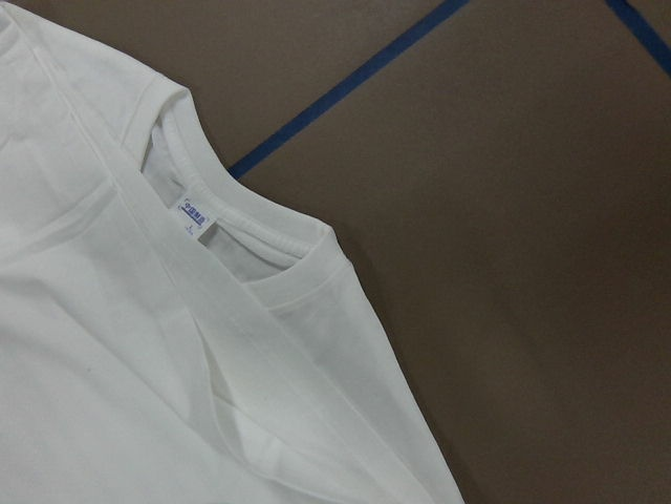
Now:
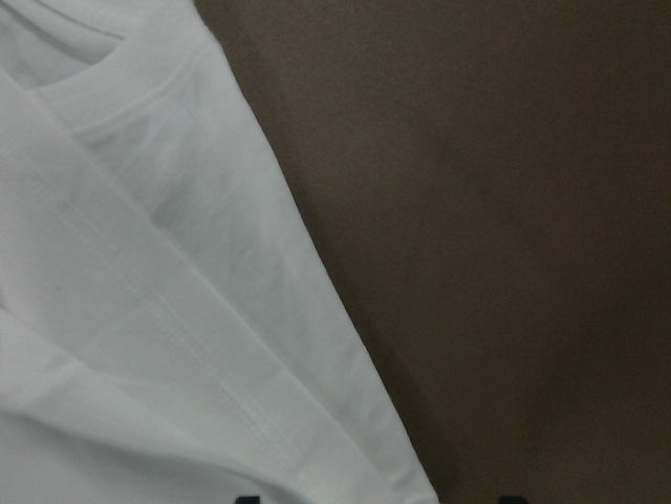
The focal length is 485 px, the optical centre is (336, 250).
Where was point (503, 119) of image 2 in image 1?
[517, 314]
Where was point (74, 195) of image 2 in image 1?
[272, 346]
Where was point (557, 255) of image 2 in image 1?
[547, 396]
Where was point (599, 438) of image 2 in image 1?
[570, 501]
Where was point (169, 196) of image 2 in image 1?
[324, 349]
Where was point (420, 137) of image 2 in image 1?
[468, 322]
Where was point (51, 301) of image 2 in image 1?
[261, 405]
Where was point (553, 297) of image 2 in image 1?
[545, 420]
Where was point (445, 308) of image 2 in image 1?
[481, 422]
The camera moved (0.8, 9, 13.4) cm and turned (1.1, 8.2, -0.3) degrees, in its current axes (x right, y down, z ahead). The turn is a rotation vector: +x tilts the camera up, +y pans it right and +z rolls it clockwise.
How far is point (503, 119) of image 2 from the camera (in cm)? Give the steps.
Match in image 1: (517, 314)
Lens distortion: small
Corrected for the turn = (517, 314) rotated by (-1.1, -8.2, 0.3) degrees = (441, 321)
Parallax in y = 321 - 119 = 202 px
Pixels from centre = 321 - 250 = 71 px
Depth = (focal length * move down - pixels from centre * move ahead) / parallax = (485 * 9 - 71 * 13.4) / 202 = (4365 - 951.4) / 202 = 3413.6 / 202 = 16.9 cm
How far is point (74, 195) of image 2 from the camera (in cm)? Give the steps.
Match in image 1: (272, 346)
Lens distortion: small
Corrected for the turn = (272, 346) rotated by (-1.1, -8.2, 0.3) degrees = (199, 358)
Parallax in y = 358 - 195 = 163 px
Pixels from centre = 358 - 250 = 108 px
Depth = (focal length * move down - pixels from centre * move ahead) / parallax = (485 * 9 - 108 * 13.4) / 163 = (4365 - 1447.2) / 163 = 2917.8 / 163 = 17.9 cm
